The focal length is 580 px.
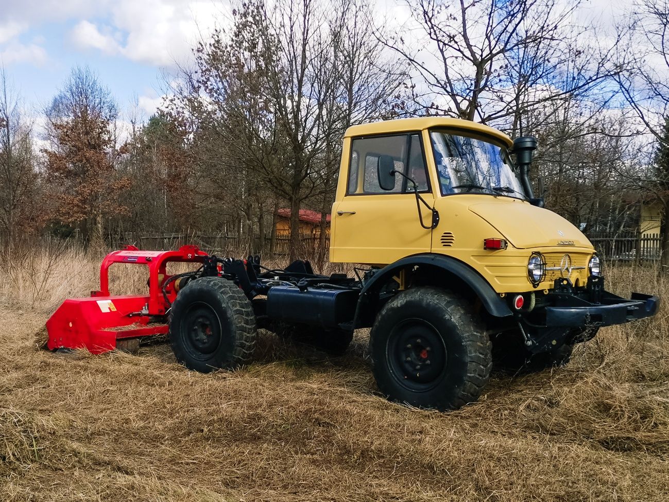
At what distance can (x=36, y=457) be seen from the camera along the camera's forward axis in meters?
3.67

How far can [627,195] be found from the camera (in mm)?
15828

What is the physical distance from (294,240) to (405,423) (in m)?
9.20

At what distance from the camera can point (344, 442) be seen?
4.04 metres

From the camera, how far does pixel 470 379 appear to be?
4496 millimetres

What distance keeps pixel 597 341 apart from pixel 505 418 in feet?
7.57

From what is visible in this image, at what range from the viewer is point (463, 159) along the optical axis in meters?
5.24

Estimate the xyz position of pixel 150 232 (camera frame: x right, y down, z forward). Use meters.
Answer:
(-8.25, -0.81, 26.00)

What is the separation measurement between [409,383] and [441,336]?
0.53 metres

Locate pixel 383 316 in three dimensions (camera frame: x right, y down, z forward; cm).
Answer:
(42, 57, 500)

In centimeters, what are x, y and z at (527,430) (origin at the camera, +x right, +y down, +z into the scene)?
(143, 133, 429)

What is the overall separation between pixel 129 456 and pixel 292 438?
1106mm

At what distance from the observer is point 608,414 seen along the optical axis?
4336 millimetres

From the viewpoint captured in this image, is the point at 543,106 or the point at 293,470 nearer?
the point at 293,470

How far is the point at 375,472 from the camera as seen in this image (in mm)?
3572

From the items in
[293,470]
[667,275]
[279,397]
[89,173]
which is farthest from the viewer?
[89,173]

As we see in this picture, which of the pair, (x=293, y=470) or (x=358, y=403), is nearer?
(x=293, y=470)

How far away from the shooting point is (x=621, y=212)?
2005 cm

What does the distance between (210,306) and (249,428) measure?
2.17 meters

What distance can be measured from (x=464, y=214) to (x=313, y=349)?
10.2 ft

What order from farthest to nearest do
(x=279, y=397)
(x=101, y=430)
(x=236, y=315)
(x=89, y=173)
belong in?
1. (x=89, y=173)
2. (x=236, y=315)
3. (x=279, y=397)
4. (x=101, y=430)

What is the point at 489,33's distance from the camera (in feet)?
32.3

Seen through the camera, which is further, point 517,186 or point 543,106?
point 543,106
